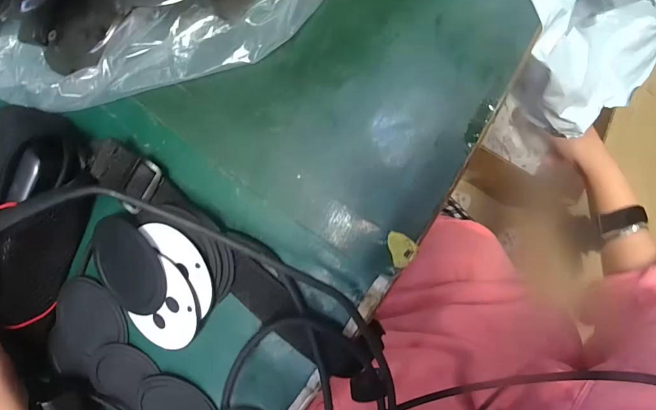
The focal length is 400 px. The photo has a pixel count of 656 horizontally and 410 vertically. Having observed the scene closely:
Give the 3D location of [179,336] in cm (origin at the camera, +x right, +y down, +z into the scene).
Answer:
(-8.8, 7.9, 21.3)

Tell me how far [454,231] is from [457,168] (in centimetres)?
19.3

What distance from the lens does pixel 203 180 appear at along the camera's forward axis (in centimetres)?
21.7

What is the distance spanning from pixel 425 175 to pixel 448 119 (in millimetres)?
33

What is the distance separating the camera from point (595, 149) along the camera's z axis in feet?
1.146

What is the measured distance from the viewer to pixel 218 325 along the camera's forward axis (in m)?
0.214

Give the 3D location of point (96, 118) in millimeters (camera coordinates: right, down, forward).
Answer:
(-154, -50, 222)

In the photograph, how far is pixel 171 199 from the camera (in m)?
0.212

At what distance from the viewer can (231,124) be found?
0.710ft

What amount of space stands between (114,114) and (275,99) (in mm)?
110

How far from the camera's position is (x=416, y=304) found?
0.353 metres

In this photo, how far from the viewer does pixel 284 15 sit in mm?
196

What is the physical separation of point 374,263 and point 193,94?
0.466ft

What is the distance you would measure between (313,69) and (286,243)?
0.317 ft

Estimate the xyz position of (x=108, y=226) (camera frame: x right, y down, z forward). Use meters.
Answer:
(-0.130, 0.017, 0.208)

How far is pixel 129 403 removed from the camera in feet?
0.724

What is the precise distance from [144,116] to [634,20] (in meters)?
0.389

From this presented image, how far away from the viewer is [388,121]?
20.6 centimetres
